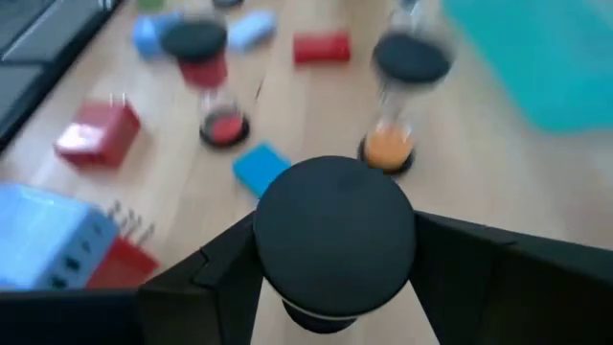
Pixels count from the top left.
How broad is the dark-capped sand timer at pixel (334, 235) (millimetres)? Approx. 46 millimetres
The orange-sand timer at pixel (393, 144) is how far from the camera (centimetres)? Approx. 23.9 centimetres
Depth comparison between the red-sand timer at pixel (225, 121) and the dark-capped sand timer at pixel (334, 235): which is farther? The red-sand timer
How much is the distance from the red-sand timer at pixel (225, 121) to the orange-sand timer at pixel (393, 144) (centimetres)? Approx. 14.6 centimetres
